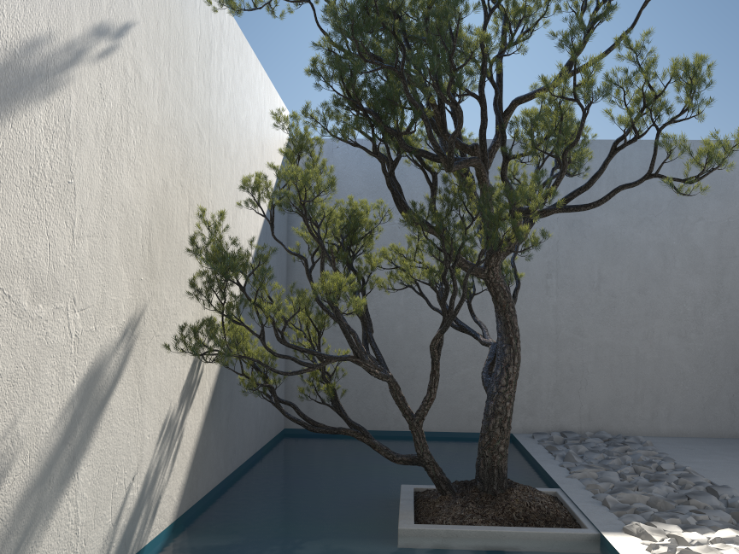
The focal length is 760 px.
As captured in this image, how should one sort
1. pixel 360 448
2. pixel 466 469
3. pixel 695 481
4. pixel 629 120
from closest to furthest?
1. pixel 629 120
2. pixel 695 481
3. pixel 466 469
4. pixel 360 448

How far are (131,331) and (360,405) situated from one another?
13.4 ft

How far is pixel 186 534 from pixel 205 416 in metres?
0.81

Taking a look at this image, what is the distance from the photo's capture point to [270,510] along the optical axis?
4.21m

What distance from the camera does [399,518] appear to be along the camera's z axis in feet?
12.8

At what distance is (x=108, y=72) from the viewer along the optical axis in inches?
118

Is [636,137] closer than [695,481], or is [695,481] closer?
[636,137]

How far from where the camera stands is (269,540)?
11.9ft

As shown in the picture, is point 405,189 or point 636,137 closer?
point 636,137

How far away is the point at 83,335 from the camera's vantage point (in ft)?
8.99

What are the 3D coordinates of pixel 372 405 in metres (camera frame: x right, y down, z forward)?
(0.02, 1.21, 7.08)

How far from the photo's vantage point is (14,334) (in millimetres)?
2271

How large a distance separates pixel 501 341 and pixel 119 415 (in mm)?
2089

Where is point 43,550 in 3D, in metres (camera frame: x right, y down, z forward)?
(-1.06, 0.89, 2.42)

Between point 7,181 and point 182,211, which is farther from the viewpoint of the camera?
point 182,211

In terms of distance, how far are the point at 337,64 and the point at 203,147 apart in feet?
4.16

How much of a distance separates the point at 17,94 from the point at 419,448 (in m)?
2.67

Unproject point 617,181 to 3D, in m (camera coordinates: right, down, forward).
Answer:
(2.30, -0.89, 7.07)

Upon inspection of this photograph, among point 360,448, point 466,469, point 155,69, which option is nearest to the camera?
point 155,69

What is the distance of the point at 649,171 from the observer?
3294mm

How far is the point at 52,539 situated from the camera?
8.16ft

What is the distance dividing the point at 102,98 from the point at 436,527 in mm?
2503

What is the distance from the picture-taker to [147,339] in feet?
11.2
